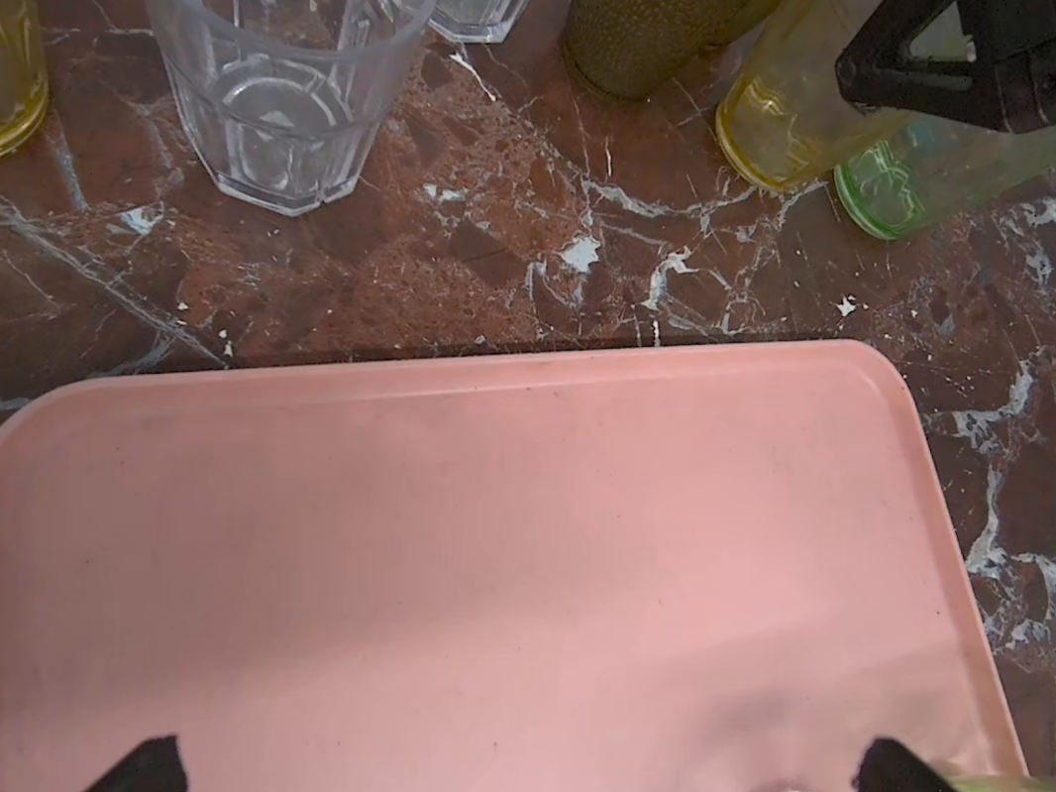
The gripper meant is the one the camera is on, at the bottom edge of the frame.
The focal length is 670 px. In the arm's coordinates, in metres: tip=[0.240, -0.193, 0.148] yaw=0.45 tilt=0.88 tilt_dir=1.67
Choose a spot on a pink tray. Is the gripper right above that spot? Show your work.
Pink tray: pixel (514, 609)
Going straight down, the gripper lands at: (356, 717)
Offset right in the image ≈ 0.053 m
Offset up in the image ≈ 0.032 m
Image right, in the arm's axes = (cos(yaw), sin(yaw)) = (cos(0.45), sin(0.45)) = (0.900, 0.435)
Image up, in the arm's axes = (-sin(yaw), cos(yaw)) = (-0.435, 0.900)
Move = offset right * image right + offset up * image up = 0.053 * (0.900, 0.435) + 0.032 * (-0.435, 0.900) = (0.034, 0.052) m
New position = tip + move = (0.240, -0.193) + (0.034, 0.052) = (0.274, -0.141) m
Length of the move = sqrt(0.034^2 + 0.052^2) = 0.062 m
Lined up (within 0.02 m)? 0.062 >= 0.02, so no
